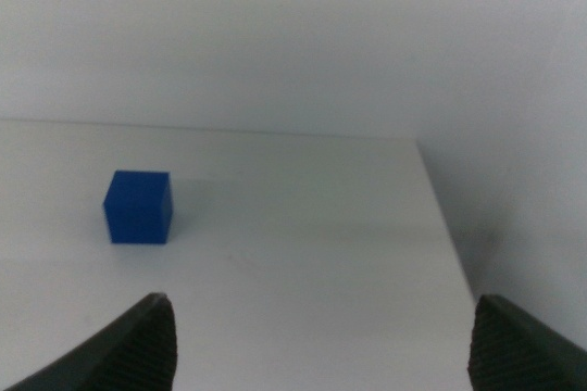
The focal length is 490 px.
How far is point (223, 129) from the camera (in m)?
0.65
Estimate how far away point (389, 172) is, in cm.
61.1
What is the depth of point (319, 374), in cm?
39.9
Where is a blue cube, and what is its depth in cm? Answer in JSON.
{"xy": [138, 206], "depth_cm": 45.0}
